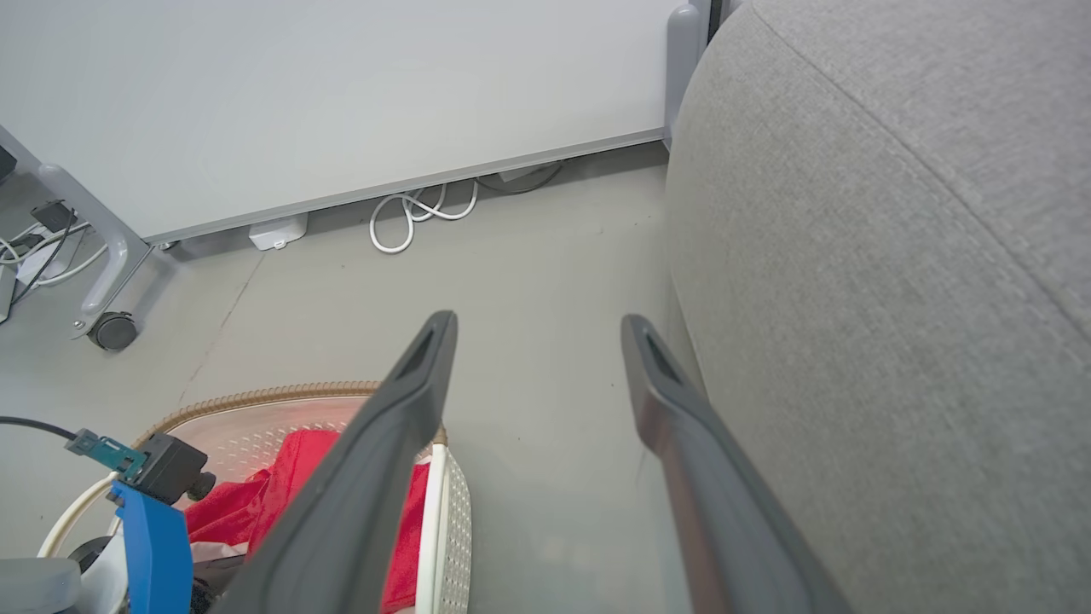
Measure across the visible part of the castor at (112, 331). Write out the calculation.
True size: about 6.7 cm
Endpoints: (98, 346), (130, 314)
Size in pixels = sqrt((130 - 98)^2 + (346 - 314)^2) = 45 px
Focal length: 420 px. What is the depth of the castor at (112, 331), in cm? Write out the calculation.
Distance from the camera = focal length * true size / size in pixels = 420 * 6.7 / 45 = 62.5 cm
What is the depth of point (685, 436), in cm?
7.0
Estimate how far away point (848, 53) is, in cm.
18.1
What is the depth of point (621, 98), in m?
0.60
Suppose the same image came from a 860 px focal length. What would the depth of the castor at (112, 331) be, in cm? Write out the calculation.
Distance from the camera = focal length * true size / size in pixels = 860 * 6.7 / 45 = 128.0 cm
